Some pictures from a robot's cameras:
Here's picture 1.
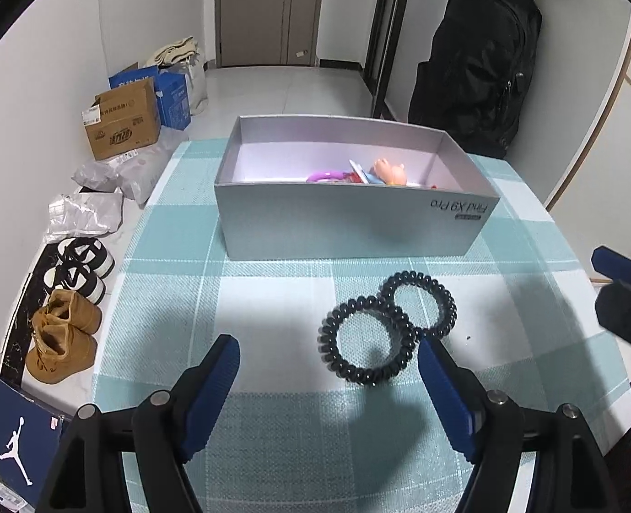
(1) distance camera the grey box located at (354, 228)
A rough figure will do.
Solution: approx. 17 cm
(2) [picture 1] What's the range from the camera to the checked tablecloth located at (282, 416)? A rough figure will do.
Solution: approx. 13 cm
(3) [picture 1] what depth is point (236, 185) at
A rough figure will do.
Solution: approx. 14 cm
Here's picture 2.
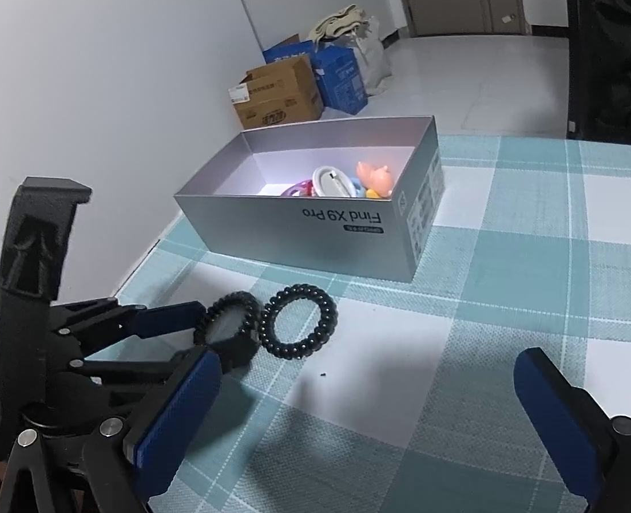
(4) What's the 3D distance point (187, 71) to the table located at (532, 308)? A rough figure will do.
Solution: approx. 120 cm
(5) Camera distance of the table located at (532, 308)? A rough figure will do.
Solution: approx. 16 cm
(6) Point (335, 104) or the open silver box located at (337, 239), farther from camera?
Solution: point (335, 104)
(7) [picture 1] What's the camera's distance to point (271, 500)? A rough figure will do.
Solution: approx. 10 cm
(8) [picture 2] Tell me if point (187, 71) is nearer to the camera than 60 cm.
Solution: nope
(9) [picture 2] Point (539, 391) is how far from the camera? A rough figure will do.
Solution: approx. 8 cm
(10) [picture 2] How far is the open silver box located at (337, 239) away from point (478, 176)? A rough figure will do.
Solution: approx. 13 cm
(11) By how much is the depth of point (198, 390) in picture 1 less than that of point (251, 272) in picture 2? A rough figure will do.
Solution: 19 cm
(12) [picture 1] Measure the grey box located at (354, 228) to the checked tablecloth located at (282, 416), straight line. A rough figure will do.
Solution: approx. 12 cm
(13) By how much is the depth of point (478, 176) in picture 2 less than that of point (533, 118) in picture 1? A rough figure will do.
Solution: 12 cm
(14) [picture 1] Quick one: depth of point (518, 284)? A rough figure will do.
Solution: approx. 19 cm
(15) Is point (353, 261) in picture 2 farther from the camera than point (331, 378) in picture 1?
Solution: yep
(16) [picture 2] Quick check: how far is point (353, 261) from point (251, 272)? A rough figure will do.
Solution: approx. 9 cm
